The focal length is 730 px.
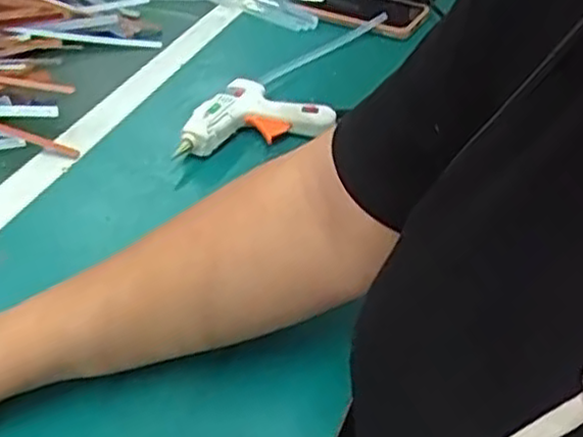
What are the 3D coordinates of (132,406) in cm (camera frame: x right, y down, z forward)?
(-9.5, 11.3, 43.1)

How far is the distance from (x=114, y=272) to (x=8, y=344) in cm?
6.9

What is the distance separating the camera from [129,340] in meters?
0.415

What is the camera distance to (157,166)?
62.9 centimetres

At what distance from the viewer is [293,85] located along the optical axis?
736 millimetres

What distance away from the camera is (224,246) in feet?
1.342

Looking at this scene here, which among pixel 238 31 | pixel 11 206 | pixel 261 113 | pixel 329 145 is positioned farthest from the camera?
pixel 238 31

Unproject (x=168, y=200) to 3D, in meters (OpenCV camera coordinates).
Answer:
(-0.101, -0.015, 0.598)

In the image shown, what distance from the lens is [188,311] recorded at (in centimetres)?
41.4

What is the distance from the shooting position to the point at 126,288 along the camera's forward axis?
1.333ft

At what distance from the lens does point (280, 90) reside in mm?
723

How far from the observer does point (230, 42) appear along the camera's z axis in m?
0.816

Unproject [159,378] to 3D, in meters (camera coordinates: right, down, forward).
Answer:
(-0.081, 0.098, 0.445)

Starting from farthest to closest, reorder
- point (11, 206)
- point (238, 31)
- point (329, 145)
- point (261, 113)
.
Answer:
point (238, 31)
point (261, 113)
point (11, 206)
point (329, 145)

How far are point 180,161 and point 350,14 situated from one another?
0.325 metres

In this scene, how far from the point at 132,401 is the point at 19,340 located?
7.9 centimetres

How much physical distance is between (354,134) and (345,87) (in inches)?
14.90

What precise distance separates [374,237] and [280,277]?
5.7 centimetres

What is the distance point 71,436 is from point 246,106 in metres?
0.345

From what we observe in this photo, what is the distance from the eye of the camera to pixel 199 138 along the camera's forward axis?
2.053 ft

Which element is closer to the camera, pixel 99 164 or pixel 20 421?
pixel 20 421

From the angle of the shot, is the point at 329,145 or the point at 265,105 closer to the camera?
the point at 329,145

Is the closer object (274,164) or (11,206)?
(274,164)
